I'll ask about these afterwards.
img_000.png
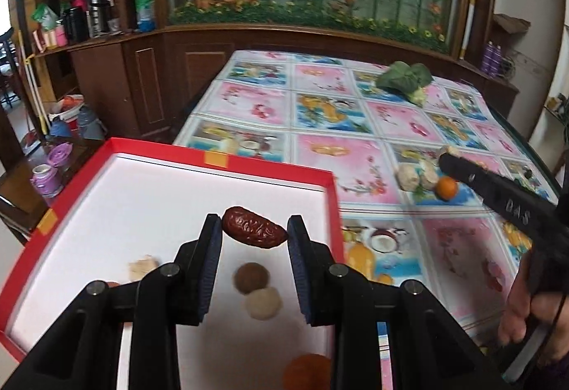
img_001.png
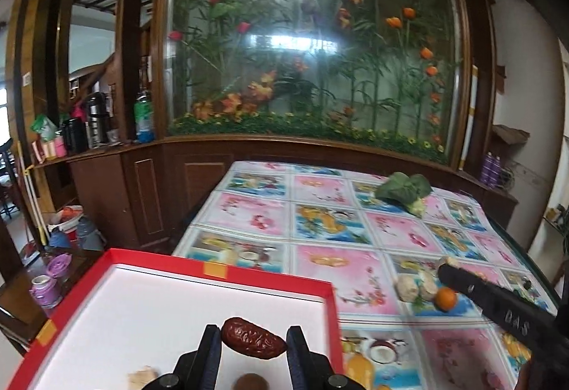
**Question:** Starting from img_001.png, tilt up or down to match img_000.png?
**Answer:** down

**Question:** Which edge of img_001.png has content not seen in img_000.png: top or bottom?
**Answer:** top

